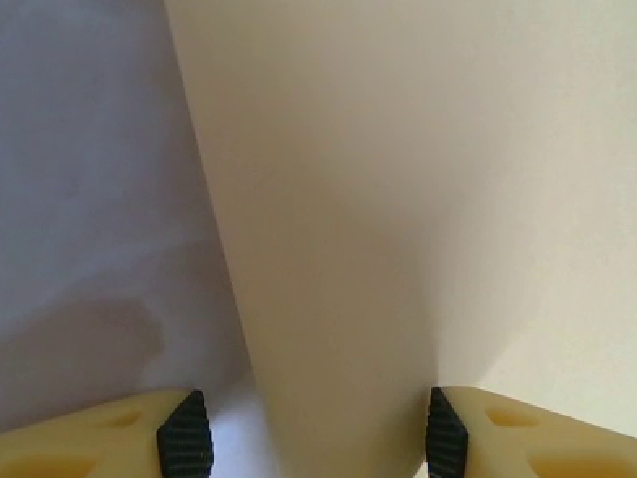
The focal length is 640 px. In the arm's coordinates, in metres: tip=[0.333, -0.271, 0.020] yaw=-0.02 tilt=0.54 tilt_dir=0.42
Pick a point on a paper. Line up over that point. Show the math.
Paper: pixel (448, 112)
Spot straight below the gripper: (300, 401)
Gap right in the image ≈ 0.026 m
Gap up in the image ≈ 0.043 m
Image right, in the arm's axes = (cos(yaw), sin(yaw)) = (cos(-0.02), sin(-0.02)) = (1.000, -0.020)
Image up, in the arm's axes = (-sin(yaw), cos(yaw)) = (0.020, 1.000)
Move = gap right × image right + gap up × image up = 0.026 × (1.000, -0.020) + 0.043 × (0.020, 1.000) = (0.027, 0.042) m
New position = tip + move = (0.333, -0.271) + (0.027, 0.042) = (0.360, -0.229) m
Length of the move = √(0.027² + 0.042²) = 0.050 m
Lined up before moving (within 0.02 m)? 0.050 ≥ 0.02, so no
